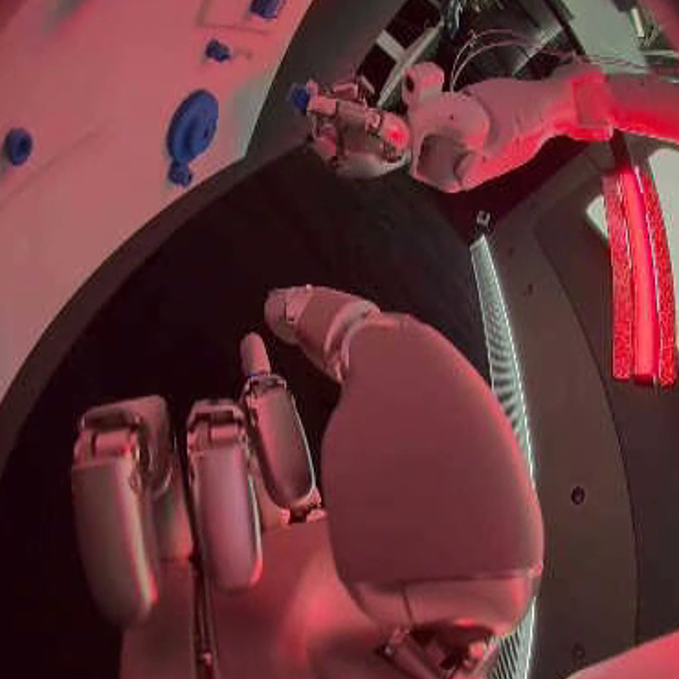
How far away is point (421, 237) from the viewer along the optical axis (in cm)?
176.0

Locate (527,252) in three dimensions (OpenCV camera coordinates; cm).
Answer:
(168.3, -67.2, 183.9)

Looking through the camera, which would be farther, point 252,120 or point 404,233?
point 404,233

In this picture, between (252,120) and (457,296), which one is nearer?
(252,120)

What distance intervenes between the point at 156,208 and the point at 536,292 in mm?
2212

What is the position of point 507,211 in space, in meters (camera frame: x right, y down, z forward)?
(1.848, -1.176, 2.295)

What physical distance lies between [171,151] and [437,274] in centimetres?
175.3

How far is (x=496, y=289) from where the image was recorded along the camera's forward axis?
1984 mm

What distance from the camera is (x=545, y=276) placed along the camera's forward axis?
156.4cm

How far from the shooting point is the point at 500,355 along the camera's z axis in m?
1.637

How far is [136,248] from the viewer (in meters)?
0.227

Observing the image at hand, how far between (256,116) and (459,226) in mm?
2918

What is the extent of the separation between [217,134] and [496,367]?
190.6 centimetres

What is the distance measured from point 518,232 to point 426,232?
1.090 m

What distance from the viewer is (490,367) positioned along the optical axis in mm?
1647

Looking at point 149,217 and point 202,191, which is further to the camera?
point 202,191

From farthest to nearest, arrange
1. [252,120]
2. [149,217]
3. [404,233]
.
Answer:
[404,233] > [252,120] > [149,217]

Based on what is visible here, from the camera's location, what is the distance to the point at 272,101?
1.054 feet

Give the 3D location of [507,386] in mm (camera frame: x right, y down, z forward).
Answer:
(1148, 225, 1459)

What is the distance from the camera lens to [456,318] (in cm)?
161.6

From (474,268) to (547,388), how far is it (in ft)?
4.729

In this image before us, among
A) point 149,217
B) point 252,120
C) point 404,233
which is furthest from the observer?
point 404,233

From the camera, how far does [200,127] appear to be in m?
0.180
